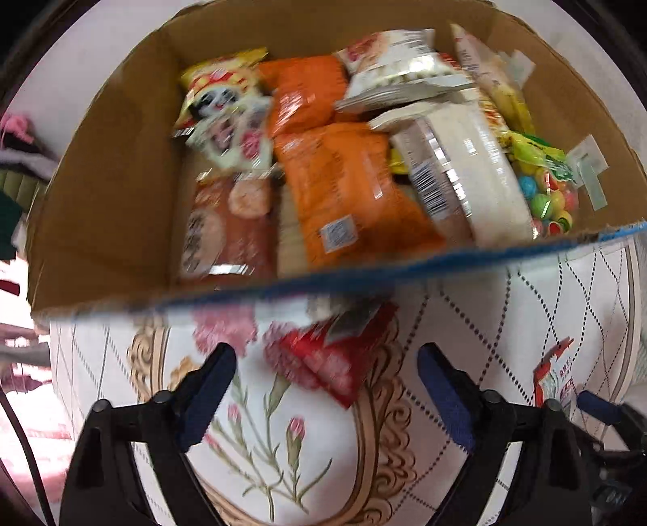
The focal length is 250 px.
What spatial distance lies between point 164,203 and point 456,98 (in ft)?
0.673

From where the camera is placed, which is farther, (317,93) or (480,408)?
(317,93)

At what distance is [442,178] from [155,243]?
0.584 feet

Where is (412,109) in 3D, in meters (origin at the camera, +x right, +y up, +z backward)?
(0.049, 0.095, -0.112)

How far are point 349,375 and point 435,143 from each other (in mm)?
134

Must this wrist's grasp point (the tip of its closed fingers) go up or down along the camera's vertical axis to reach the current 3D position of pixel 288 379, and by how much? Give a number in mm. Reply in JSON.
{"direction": "down", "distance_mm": 31}

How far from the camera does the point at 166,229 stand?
150 mm

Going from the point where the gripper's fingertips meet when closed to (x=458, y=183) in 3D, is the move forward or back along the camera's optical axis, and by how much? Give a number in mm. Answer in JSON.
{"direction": "back", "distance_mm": 25}

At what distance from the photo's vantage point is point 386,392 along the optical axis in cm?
14.1

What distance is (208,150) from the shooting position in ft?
0.485

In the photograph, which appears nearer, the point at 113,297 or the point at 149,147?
the point at 113,297

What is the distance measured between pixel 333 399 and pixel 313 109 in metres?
0.189

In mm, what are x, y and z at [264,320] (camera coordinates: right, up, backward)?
(-39, -29, -153)

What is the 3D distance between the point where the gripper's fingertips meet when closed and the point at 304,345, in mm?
16

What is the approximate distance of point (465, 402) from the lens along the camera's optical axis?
64mm

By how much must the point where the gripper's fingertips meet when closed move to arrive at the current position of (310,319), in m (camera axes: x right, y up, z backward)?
(-0.009, 0.008, -0.019)

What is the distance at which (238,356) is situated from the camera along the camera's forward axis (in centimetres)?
15.0

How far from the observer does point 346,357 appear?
13.0 centimetres

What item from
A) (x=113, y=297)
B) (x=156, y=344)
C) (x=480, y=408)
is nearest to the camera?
(x=480, y=408)

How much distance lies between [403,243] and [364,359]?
0.069 m

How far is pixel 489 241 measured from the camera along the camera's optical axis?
4.10 inches

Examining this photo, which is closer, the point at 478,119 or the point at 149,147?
the point at 478,119

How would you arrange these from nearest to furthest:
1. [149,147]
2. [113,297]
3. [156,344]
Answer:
[113,297], [149,147], [156,344]

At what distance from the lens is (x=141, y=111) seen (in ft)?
0.376

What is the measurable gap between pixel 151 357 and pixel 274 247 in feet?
0.438

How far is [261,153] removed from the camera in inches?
5.82

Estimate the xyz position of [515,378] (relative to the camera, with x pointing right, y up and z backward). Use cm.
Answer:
(13.4, -7.3, -12.5)
